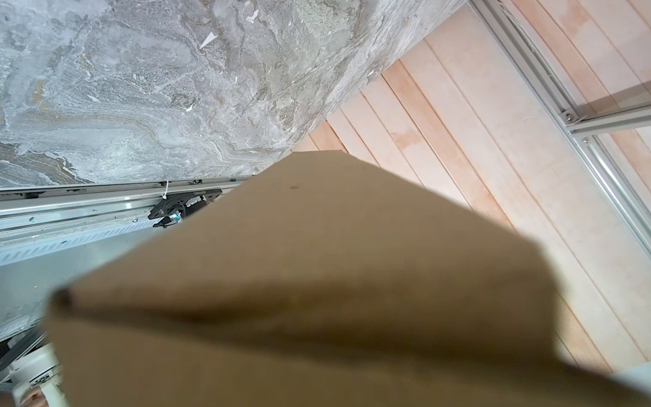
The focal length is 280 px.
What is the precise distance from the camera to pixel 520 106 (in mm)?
770

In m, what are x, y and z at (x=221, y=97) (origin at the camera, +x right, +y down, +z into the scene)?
(-0.134, -0.126, 0.343)

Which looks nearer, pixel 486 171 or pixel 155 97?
pixel 155 97

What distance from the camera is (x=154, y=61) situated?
226 mm

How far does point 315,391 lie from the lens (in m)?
0.044

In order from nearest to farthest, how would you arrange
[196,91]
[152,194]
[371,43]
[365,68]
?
[196,91] → [152,194] → [371,43] → [365,68]

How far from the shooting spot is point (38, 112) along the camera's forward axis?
0.189 m

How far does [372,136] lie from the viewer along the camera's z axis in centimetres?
83.5

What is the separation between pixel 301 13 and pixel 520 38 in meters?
0.654

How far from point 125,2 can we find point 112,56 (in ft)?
0.139

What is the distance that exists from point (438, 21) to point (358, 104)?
0.818 ft

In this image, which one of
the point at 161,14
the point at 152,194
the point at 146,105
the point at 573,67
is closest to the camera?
the point at 161,14

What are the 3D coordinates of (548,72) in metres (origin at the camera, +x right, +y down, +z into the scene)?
(0.511, -0.285, 0.732)

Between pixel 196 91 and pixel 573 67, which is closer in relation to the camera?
pixel 196 91

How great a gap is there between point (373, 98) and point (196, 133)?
0.573 meters

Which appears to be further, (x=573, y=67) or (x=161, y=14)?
(x=573, y=67)

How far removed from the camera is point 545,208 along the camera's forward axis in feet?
2.600

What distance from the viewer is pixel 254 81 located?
0.364 meters

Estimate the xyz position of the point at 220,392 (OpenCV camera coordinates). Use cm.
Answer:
(-1.8, 3.0, 4.6)

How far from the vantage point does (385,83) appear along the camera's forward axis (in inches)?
31.88

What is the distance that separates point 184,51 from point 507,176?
0.813 meters

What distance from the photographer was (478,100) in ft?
2.569

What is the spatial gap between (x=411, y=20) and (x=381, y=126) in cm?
29.4
